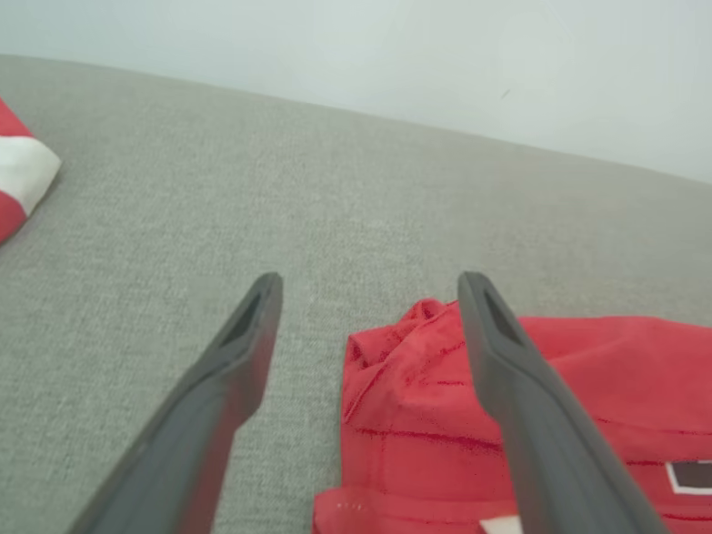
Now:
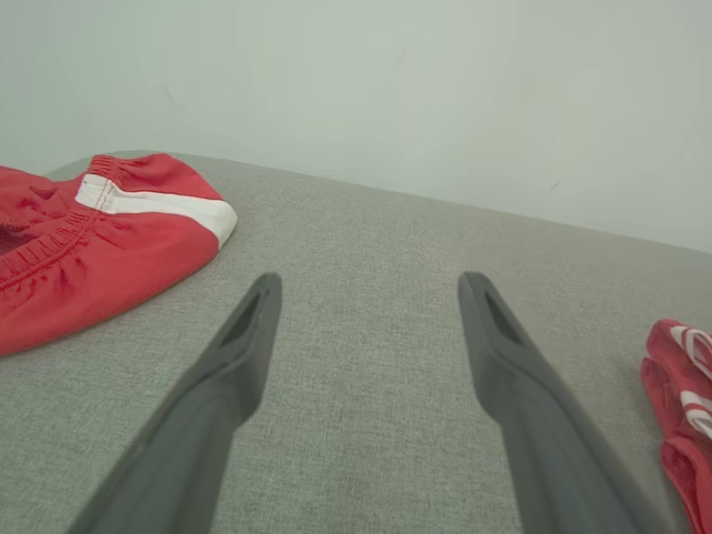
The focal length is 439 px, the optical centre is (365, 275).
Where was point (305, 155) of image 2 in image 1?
[198, 53]
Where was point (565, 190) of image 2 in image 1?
[517, 99]
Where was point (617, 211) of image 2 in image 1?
[573, 124]
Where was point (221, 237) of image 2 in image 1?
[26, 197]
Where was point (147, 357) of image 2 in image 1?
out of view
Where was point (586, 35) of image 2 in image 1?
out of view
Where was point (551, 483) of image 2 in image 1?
on the gripper
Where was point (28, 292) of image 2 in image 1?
out of view
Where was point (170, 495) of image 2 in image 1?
on the gripper
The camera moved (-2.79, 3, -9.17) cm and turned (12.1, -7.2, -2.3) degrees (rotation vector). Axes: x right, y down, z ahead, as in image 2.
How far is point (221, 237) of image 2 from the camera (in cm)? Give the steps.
In image 1: (26, 197)
Lens distortion: too large to triangulate
Depth by eye ≈ 31.4 cm
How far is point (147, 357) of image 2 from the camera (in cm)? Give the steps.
In image 1: out of view, so can't triangulate
Depth by eye ≈ 23.5 cm
